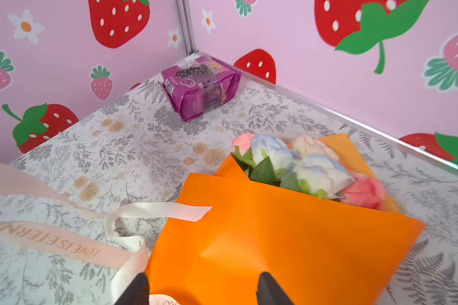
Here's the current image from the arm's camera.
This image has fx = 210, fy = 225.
### Looking at this photo's reflection in a mirror, which side of the picture is the orange wrap at (333, 249) on, right or left?
left

### If a crop mistakenly cut the part of the orange wrap at (333, 249) out of the photo, which half was removed, right or left?
right

